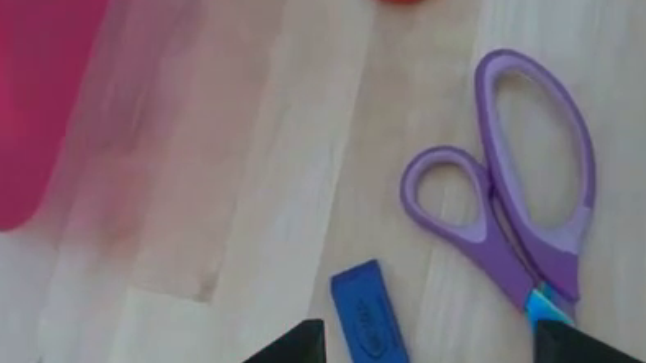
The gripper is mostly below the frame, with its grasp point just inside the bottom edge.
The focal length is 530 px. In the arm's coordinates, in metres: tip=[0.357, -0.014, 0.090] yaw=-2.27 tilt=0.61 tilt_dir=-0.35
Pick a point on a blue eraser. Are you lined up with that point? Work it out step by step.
Blue eraser: at (373, 329)
Going straight down, the gripper lands at: (472, 358)
Gap right in the image ≈ -0.037 m
Gap up in the image ≈ 0.012 m
Image right, in the arm's axes = (cos(yaw), sin(yaw)) = (cos(-2.27), sin(-2.27)) = (-0.644, -0.765)
Image up, in the arm's axes = (-sin(yaw), cos(yaw)) = (0.765, -0.644)
Move = gap right · image right + gap up · image up = -0.037 · (-0.644, -0.765) + 0.012 · (0.765, -0.644) = (0.033, 0.021) m
Target = tip + move = (0.357, -0.014) + (0.033, 0.021) = (0.390, 0.007) m
Distance to move = √(0.033² + 0.021²) = 0.039 m
Lined up (within 0.02 m)? 0.039 ≥ 0.02, so no
